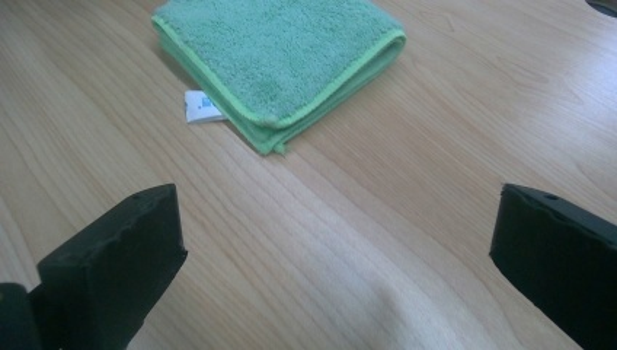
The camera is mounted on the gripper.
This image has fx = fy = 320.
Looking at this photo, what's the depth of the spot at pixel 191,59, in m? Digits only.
0.190

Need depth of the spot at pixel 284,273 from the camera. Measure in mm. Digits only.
151

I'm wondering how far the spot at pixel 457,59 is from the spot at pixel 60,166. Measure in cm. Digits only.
26.2

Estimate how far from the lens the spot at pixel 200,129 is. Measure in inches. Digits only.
7.5

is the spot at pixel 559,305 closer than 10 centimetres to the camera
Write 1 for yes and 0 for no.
1

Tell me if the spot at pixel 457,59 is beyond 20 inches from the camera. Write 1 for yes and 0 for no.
0

